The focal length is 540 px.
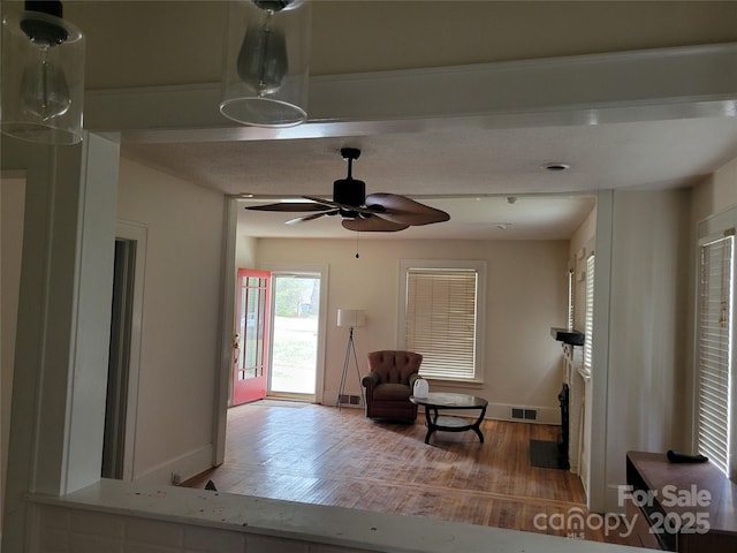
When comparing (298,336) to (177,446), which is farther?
(298,336)

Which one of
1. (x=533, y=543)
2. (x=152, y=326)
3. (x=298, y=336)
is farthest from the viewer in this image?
(x=298, y=336)

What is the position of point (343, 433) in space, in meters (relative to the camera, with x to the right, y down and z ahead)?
(-0.30, 1.88, 6.50)

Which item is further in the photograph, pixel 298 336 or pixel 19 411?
pixel 298 336

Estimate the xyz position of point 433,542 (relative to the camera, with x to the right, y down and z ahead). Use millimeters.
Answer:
(147, 600, 1229)

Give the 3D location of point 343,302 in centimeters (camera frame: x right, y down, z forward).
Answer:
(-38, 40, 841)

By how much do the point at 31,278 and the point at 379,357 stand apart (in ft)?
20.9

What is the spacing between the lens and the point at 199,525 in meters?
1.33

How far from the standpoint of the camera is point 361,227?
372 cm

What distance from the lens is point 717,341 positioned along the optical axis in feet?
10.4

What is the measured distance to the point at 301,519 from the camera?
1323mm

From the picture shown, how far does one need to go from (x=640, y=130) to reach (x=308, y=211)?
1980 millimetres

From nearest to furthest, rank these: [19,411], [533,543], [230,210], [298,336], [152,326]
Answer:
[533,543] < [19,411] < [152,326] < [230,210] < [298,336]

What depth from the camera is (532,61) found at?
1.31 m

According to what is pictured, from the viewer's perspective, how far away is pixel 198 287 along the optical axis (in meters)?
4.68

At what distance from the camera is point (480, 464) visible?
5.42 meters

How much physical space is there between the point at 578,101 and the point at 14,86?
115 centimetres

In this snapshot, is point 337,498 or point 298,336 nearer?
point 337,498

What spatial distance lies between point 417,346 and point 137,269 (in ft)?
16.2

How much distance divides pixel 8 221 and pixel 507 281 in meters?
6.13

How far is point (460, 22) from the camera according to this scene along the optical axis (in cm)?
137

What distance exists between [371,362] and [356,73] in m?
6.54

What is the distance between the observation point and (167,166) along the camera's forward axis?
12.9 feet
